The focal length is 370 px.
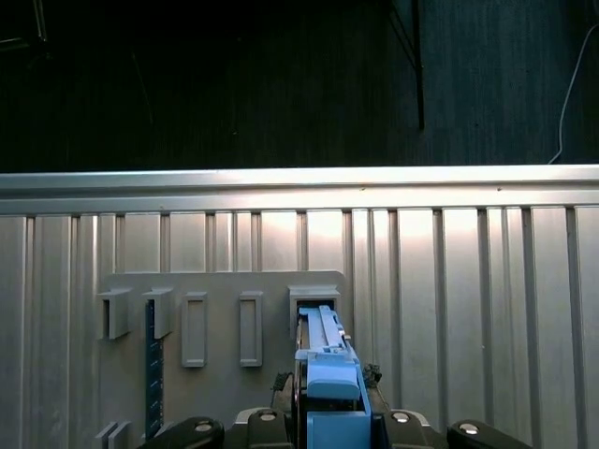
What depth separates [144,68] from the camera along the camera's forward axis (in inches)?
44.30

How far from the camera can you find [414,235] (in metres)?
0.32

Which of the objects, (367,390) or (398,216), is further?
(398,216)

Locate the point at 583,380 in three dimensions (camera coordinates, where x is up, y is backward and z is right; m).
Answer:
(-0.131, -0.316, 0.245)

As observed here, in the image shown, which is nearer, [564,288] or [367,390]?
[367,390]

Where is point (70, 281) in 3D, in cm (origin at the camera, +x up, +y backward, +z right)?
(-4.5, -31.4, -19.5)

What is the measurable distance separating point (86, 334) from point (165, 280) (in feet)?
0.27

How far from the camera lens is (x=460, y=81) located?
3.653 feet

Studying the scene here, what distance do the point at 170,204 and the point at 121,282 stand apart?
7.8cm

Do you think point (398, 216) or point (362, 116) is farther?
point (362, 116)

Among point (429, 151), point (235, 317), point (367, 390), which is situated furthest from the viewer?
point (429, 151)

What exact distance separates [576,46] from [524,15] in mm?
185

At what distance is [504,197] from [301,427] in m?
0.28

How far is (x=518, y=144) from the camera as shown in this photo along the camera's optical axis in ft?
3.63

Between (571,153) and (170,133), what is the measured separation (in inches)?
47.86

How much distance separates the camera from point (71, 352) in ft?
1.02

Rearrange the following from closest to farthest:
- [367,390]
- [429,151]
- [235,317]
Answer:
[367,390] → [235,317] → [429,151]

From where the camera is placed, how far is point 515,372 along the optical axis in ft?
1.03

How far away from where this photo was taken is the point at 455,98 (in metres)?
1.11

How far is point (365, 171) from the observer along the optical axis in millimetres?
322

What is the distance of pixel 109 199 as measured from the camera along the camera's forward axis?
0.32 m

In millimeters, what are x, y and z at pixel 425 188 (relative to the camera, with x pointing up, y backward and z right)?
(35, -322, 110)

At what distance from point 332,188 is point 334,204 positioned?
14 mm
